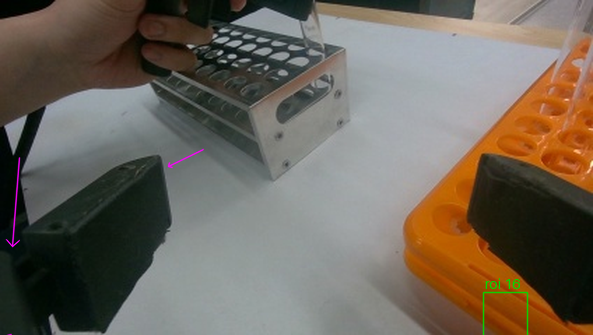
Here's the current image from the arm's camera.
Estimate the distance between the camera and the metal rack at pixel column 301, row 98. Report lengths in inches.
About 9.7 inches.
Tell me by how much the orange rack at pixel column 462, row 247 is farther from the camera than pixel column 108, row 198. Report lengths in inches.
The orange rack at pixel column 462, row 247 is 2.7 inches farther back.
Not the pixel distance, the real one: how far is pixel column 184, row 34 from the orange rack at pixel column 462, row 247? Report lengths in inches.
Somewhere around 8.9 inches.
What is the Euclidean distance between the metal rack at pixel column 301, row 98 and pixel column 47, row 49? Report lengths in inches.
It comes to 7.1 inches.
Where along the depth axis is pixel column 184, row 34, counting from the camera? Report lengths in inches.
The depth is 8.8 inches.
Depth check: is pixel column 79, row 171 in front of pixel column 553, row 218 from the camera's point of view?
no
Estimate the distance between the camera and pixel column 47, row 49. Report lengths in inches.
8.1 inches, roughly.
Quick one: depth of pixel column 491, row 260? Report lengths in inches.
5.1 inches or so.
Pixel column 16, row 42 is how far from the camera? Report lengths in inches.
Roughly 7.9 inches.
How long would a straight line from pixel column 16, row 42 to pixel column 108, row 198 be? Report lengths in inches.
Around 8.5 inches, point to point.
